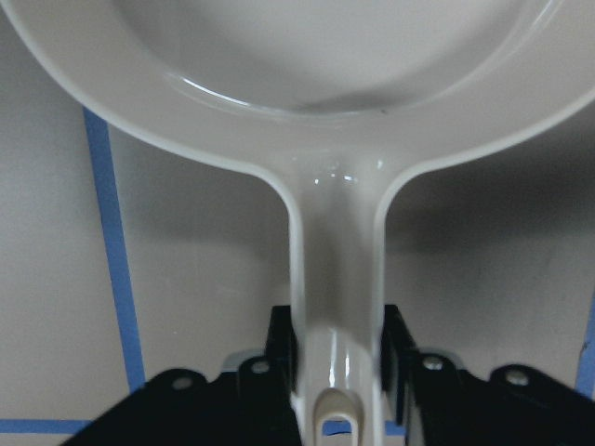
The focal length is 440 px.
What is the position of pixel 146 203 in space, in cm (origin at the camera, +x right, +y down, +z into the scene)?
(-7.3, -0.9, 20.1)

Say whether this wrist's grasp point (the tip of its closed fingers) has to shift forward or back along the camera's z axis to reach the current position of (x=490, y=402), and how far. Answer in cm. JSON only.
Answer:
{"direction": "back", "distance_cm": 5.8}

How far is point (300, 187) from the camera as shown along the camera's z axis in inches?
6.10

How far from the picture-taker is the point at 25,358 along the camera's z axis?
0.226 m

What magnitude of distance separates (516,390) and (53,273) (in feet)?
0.674

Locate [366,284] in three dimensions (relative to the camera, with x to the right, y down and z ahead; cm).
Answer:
(2.1, 2.2, 15.1)

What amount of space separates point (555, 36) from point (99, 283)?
0.225 meters

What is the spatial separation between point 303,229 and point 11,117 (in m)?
0.143

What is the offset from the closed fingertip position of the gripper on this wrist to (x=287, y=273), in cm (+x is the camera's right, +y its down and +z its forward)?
(-2.0, -1.4, 5.1)

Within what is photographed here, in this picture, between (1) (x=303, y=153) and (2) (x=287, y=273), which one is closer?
(1) (x=303, y=153)

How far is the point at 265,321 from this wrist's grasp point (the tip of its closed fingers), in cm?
6.7

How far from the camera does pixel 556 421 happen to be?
89 millimetres

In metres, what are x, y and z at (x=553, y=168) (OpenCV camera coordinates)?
(0.111, -0.024, 0.193)

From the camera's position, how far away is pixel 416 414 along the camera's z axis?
98mm

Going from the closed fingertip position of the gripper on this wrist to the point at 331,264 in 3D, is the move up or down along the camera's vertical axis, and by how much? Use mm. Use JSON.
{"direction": "up", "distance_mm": 23}

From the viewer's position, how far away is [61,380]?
23.0 cm

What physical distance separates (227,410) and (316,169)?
8.8cm

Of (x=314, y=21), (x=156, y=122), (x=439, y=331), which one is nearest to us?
(x=156, y=122)

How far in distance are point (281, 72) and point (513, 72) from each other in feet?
0.305

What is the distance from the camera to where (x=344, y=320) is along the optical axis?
157 millimetres

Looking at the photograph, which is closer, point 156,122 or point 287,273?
point 156,122

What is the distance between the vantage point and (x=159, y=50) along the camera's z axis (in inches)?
6.99

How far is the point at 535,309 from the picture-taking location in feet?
0.702

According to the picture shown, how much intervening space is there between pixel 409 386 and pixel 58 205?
0.176 metres

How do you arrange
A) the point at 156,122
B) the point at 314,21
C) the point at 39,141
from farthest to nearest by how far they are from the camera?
the point at 39,141 > the point at 314,21 > the point at 156,122

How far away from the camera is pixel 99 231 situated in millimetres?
205

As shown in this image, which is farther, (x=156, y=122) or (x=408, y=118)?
(x=408, y=118)
